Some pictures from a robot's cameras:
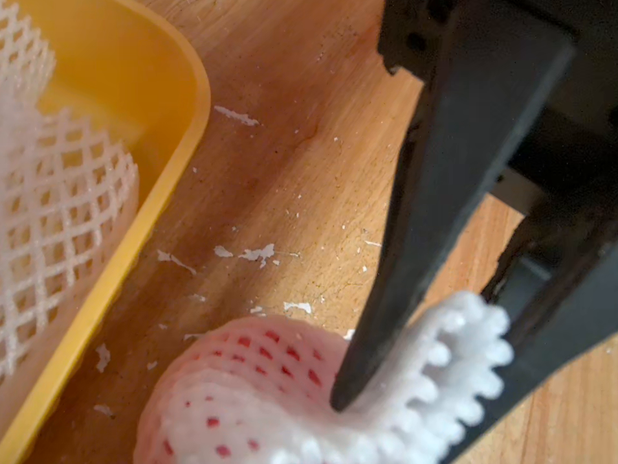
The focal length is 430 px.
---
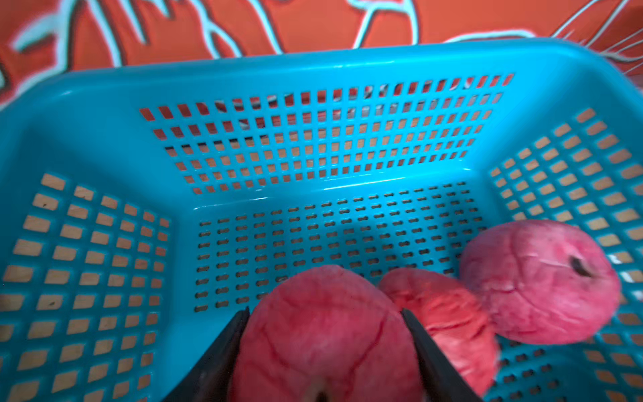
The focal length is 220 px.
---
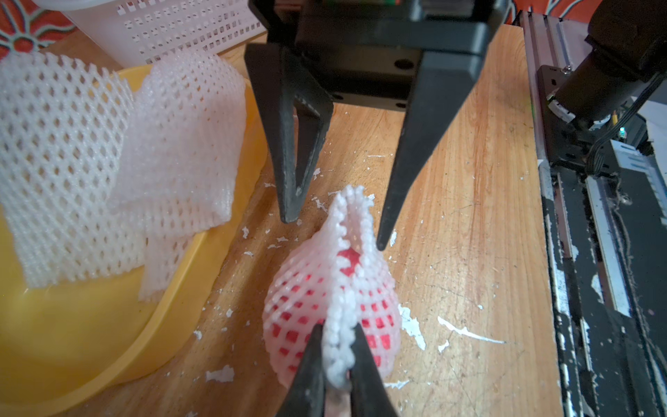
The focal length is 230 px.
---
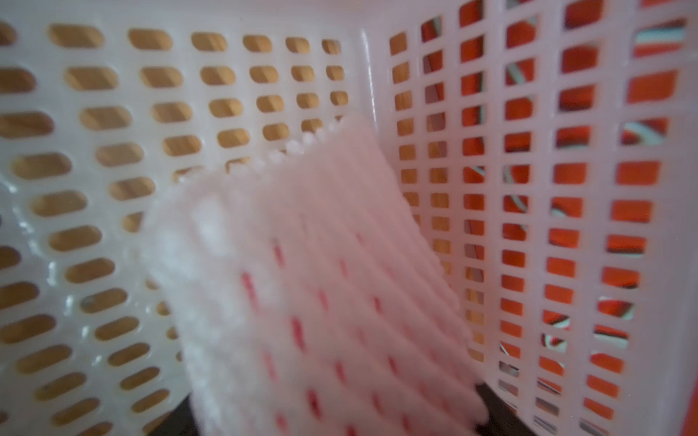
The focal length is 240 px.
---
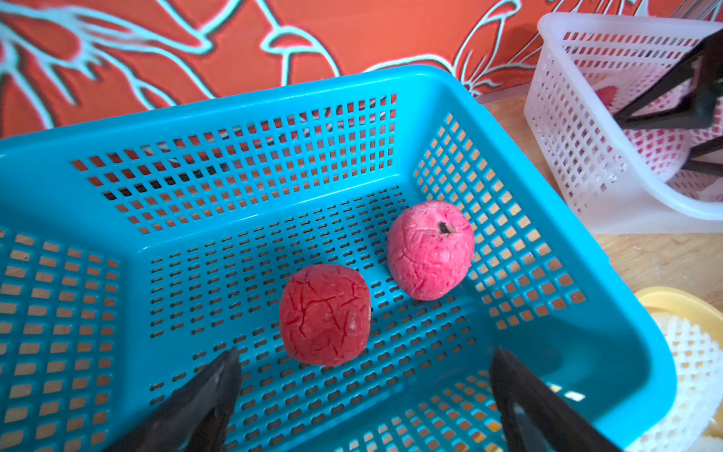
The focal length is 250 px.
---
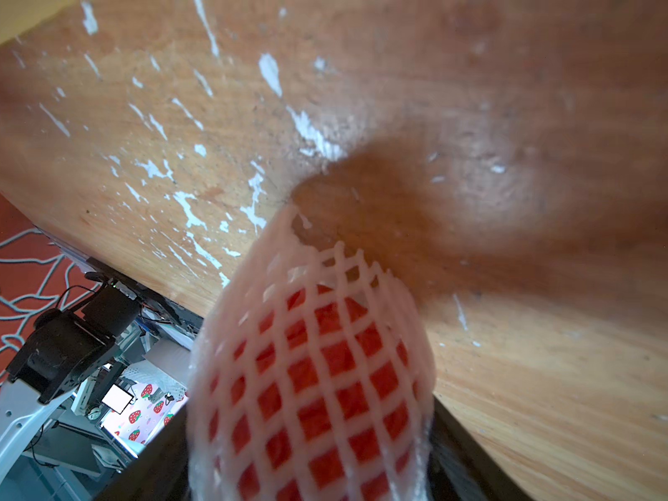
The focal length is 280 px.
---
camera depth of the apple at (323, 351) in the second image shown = 6.4 centimeters
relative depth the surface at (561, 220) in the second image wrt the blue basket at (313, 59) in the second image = 3.3 centimeters
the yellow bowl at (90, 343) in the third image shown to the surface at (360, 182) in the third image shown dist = 26.2 centimeters
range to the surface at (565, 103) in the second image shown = 16.1 centimeters
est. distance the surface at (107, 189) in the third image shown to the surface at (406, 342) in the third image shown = 26.2 centimeters
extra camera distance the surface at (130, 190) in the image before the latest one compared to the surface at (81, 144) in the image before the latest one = 3.1 centimeters
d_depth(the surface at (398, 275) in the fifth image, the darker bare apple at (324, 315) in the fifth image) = 4.4 centimeters
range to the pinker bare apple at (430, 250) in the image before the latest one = 18.2 centimeters
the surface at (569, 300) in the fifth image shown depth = 16.2 centimeters
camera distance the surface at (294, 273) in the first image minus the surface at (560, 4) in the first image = 15.4 centimeters
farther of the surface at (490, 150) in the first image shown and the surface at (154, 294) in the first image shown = the surface at (154, 294) in the first image shown
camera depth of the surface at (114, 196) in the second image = 14.2 centimeters
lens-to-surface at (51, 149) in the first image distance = 14.9 centimeters
